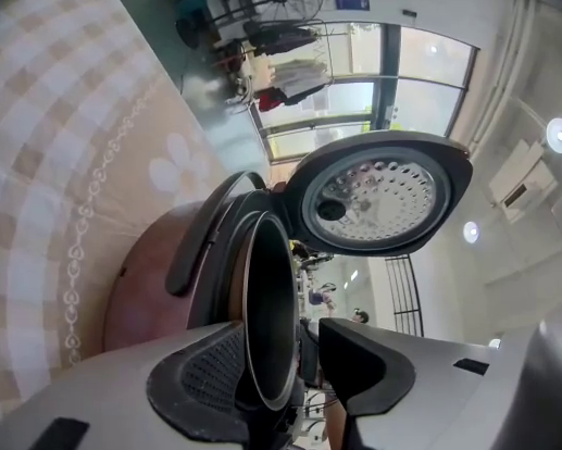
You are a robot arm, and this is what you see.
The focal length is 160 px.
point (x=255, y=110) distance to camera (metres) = 2.77
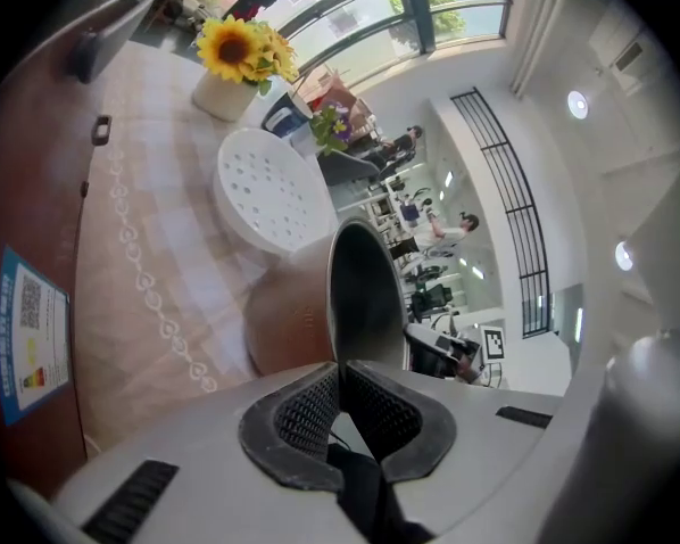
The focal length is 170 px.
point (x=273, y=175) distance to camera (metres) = 0.28
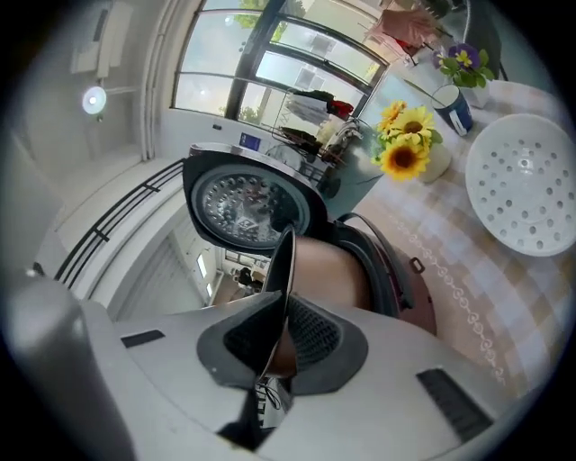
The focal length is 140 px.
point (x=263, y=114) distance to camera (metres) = 2.36
